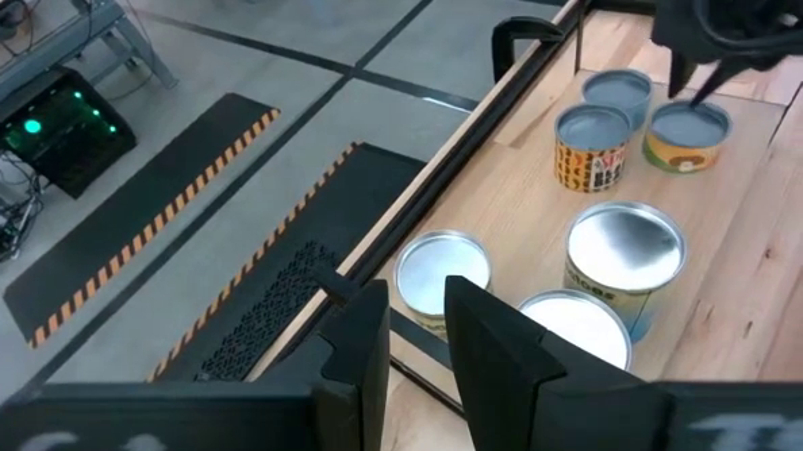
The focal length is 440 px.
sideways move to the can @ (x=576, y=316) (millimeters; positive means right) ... +111
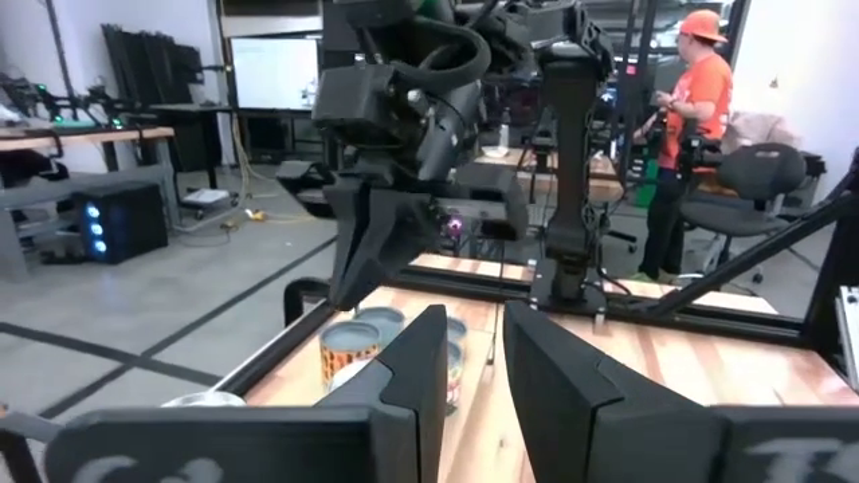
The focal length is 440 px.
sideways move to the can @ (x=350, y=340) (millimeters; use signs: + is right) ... -97
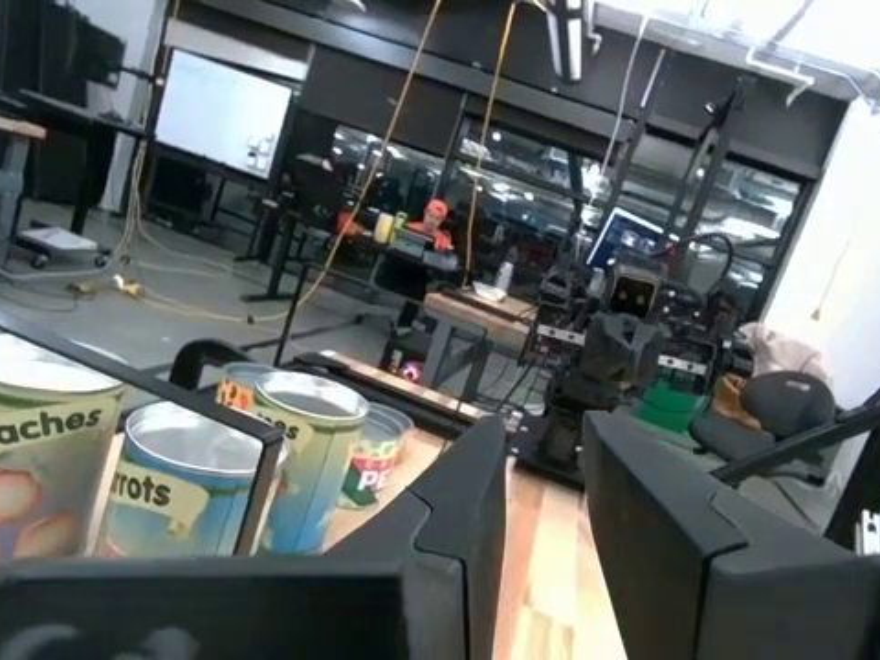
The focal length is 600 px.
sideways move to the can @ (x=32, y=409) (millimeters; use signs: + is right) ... -193
